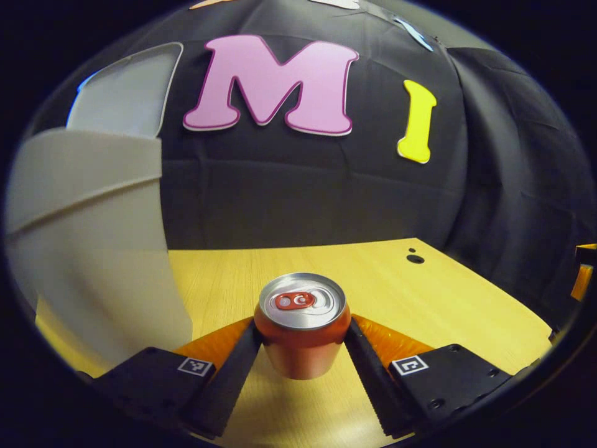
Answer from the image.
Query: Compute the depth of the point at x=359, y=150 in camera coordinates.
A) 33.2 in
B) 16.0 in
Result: B
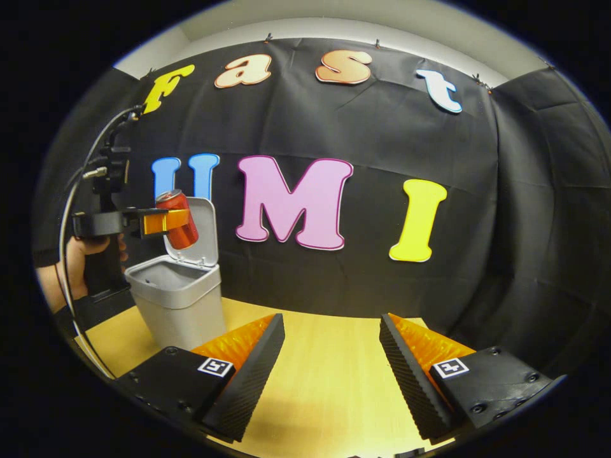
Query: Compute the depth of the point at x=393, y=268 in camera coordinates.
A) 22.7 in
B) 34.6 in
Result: A
